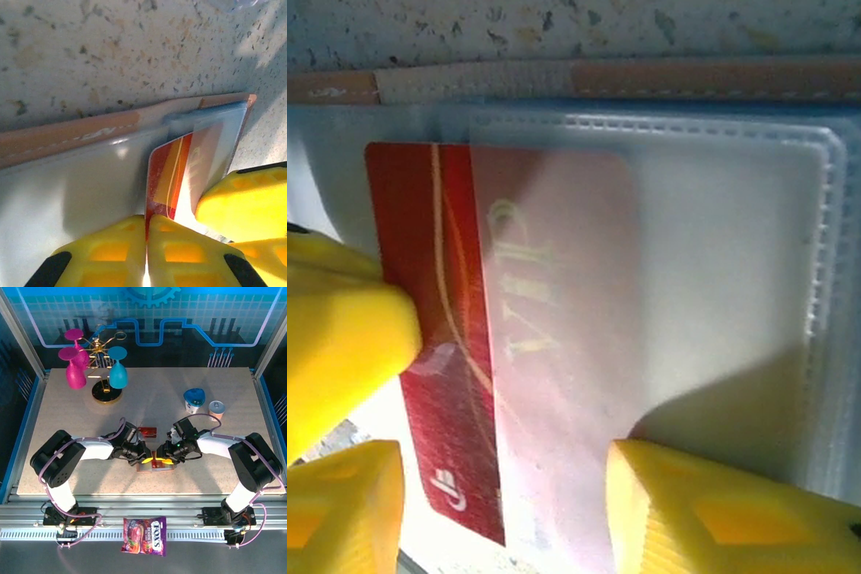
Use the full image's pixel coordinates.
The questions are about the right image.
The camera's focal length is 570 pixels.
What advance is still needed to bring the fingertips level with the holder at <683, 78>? Measured along the approach axis, the fingertips are short of the holder at <683, 78> by 0.6 cm.
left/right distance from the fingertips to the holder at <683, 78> Centering the tool tip on the holder at <683, 78> calls for a sideways translation of 2.2 cm right.
